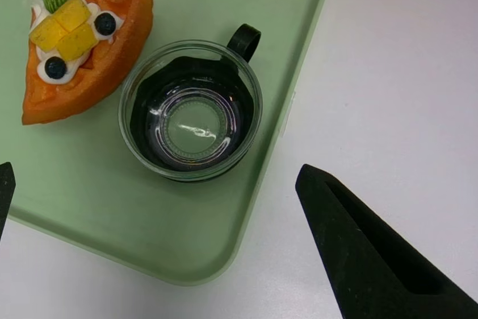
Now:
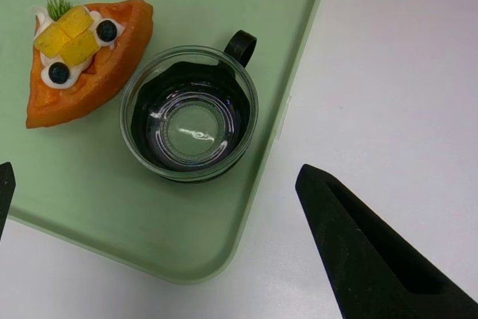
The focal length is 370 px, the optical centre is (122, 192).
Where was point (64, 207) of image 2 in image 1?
[61, 206]
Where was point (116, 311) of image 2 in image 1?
[115, 312]
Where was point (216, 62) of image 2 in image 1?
[218, 57]
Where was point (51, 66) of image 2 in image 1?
[47, 61]
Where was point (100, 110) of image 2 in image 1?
[99, 106]
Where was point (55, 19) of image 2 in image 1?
[52, 11]
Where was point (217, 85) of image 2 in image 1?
[219, 81]
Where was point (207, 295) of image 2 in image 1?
[207, 296]
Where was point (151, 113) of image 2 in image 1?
[150, 110]
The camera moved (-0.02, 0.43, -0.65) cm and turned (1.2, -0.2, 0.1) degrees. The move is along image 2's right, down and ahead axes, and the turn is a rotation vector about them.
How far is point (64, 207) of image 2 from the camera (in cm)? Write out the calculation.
Same point in image 1: (61, 206)
Lens distortion: small
With the camera's turn undone = (61, 206) rotated by (-1.2, 0.2, -0.1) degrees = (62, 214)
Shift in y = 214 - 207 = 7 px, too small to triangulate
Estimated depth ≈ 27.6 cm
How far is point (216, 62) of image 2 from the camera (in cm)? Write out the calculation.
Same point in image 1: (218, 57)
Lens distortion: small
With the camera's turn undone = (218, 57) rotated by (-1.2, 0.2, -0.1) degrees = (218, 65)
Shift in y = 65 - 62 = 3 px, too small to triangulate
Estimated depth ≈ 20.8 cm
